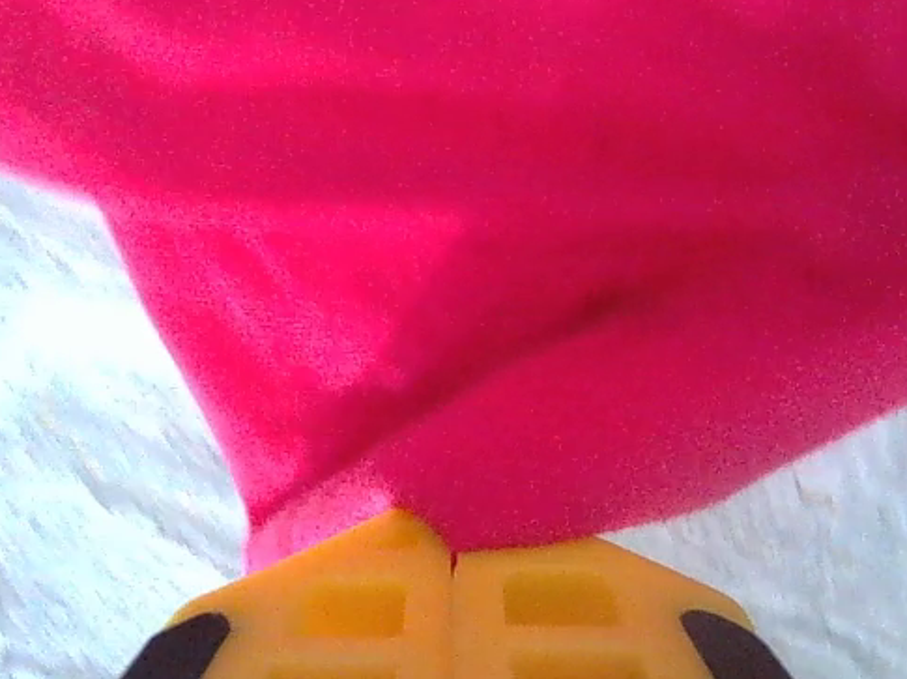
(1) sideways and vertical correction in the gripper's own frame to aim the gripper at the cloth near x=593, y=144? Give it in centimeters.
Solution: 2.9 cm right, 2.9 cm up.
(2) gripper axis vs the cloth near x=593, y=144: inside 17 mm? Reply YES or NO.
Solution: NO
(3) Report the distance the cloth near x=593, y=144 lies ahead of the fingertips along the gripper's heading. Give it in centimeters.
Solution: 7.6 cm.
